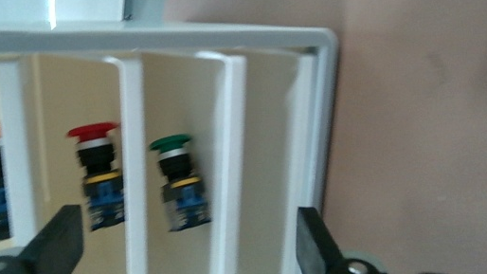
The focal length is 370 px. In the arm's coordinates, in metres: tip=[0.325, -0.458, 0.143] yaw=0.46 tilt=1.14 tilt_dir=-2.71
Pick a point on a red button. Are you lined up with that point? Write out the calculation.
Red button: at (96, 174)
Where the gripper would land if lowered vertically: (413, 178)
Error right in the image ≈ -0.179 m
Error up in the image ≈ -0.021 m
Image right, in the arm's axes = (cos(yaw), sin(yaw)) = (cos(0.46), sin(0.46)) = (0.896, 0.444)
Image up, in the arm's axes = (-sin(yaw), cos(yaw)) = (-0.444, 0.896)
Move = error right × image right + error up × image up = -0.179 × (0.896, 0.444) + (-0.021) × (-0.444, 0.896) = (-0.151, -0.098) m
Goal = tip + move = (0.325, -0.458) + (-0.151, -0.098) = (0.174, -0.556) m
Length of the move = √((-0.151)² + (-0.098)²) = 0.180 m
Lined up (within 0.02 m)? 0.180 ≥ 0.02, so no
